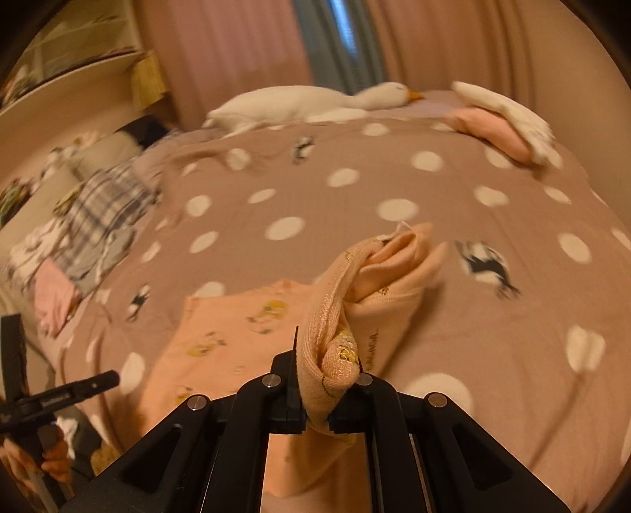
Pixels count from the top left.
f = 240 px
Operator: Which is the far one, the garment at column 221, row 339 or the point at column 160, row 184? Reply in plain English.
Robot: It's the point at column 160, row 184.
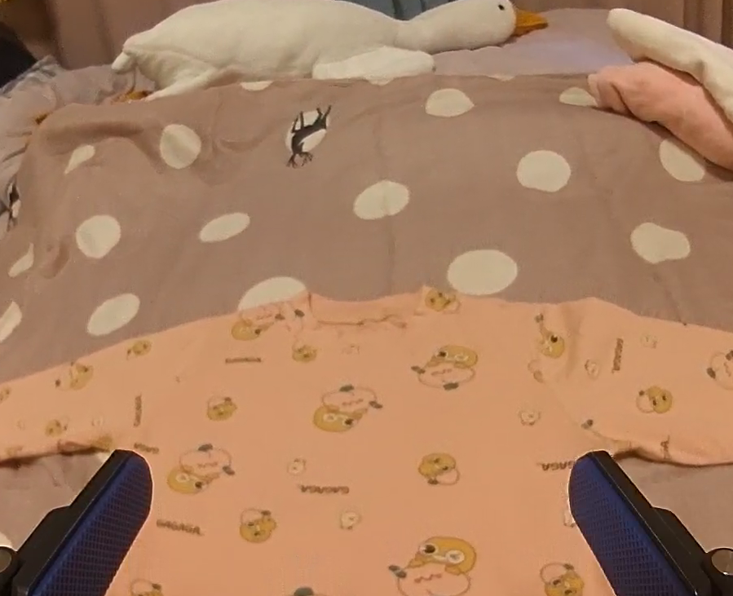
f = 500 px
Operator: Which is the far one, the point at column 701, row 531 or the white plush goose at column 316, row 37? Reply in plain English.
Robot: It's the white plush goose at column 316, row 37.
